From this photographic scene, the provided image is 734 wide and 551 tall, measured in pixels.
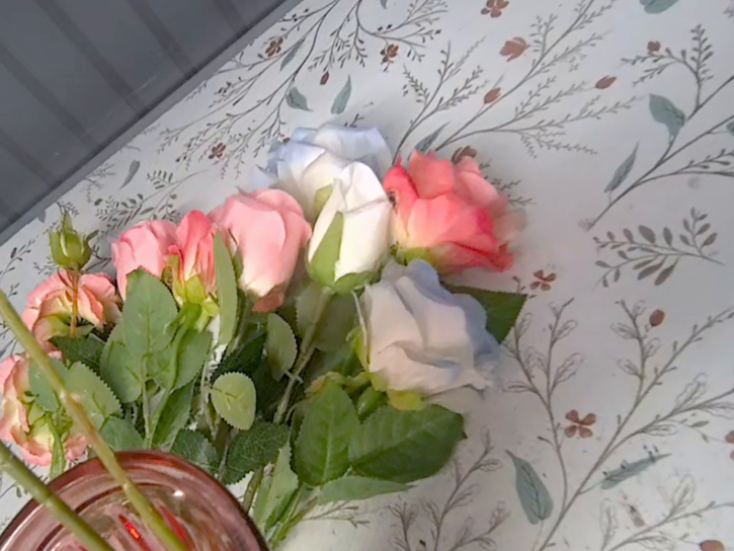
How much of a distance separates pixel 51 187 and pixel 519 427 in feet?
1.701

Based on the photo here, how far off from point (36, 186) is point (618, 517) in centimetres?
57.9

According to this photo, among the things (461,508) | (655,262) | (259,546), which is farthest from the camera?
(655,262)

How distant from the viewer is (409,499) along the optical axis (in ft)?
1.135

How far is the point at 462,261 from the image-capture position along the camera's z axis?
0.358 meters

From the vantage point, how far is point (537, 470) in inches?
12.99

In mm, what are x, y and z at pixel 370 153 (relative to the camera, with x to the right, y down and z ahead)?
(-2, -62, 405)

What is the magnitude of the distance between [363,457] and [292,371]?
6.3 cm

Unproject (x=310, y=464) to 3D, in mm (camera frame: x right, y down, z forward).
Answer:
(-30, 89, 332)

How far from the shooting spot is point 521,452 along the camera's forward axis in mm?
338

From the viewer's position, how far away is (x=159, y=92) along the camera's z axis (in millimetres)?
632

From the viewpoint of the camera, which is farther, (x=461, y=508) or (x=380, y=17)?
(x=380, y=17)

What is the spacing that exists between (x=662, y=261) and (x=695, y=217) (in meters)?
0.025

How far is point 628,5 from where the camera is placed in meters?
0.442

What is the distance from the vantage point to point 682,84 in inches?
15.89

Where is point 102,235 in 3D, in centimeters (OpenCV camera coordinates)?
(-22.4, -3.2, 55.3)

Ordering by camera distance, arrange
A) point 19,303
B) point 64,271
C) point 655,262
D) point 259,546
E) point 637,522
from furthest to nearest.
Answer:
point 19,303 → point 64,271 → point 655,262 → point 637,522 → point 259,546

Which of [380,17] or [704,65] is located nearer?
[704,65]

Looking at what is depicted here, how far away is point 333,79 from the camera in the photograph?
522 mm

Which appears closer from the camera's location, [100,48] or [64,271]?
[64,271]

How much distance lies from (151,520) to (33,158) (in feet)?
1.847

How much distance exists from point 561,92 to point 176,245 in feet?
0.802

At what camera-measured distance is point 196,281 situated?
1.386 feet
